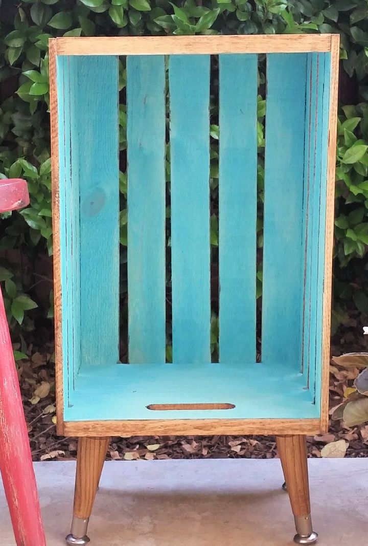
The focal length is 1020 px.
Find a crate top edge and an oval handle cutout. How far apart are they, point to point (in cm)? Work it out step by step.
Crate top edge: pixel (190, 45), depth ≈ 108.1 cm
Oval handle cutout: pixel (188, 406), depth ≈ 117.6 cm
Offset across the image ≈ 39.6 cm
Depth offset = 117.6 − 108.1 = 9.5 cm
Straight-line distance = √(offset across the image² + depth offset²) = √(39.6² + 9.5²) = 40.7 cm
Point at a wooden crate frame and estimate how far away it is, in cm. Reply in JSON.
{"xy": [197, 47], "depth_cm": 108.1}
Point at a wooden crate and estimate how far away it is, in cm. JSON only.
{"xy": [284, 236], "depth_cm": 131.7}
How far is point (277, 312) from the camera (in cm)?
133.4
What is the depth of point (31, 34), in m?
1.465
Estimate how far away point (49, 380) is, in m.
1.640
